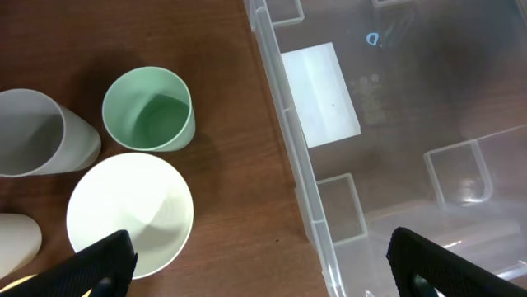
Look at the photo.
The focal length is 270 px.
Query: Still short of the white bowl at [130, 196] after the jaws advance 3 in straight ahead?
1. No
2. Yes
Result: 2
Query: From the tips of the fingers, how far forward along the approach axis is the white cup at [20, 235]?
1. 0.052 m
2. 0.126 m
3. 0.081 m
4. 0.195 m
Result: 2
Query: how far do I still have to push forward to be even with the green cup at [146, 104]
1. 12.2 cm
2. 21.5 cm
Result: 2
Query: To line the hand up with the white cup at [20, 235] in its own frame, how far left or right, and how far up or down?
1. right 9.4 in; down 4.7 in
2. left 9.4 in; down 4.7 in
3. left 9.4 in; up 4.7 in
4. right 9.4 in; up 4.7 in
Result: 2
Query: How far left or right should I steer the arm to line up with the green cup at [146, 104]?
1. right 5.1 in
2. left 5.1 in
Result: 2
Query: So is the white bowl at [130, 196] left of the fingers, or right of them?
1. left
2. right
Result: 1
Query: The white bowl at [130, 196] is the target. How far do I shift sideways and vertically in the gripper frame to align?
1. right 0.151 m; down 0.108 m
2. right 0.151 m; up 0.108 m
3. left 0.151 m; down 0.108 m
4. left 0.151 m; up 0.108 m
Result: 3
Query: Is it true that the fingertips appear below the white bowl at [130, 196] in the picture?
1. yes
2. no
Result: 1
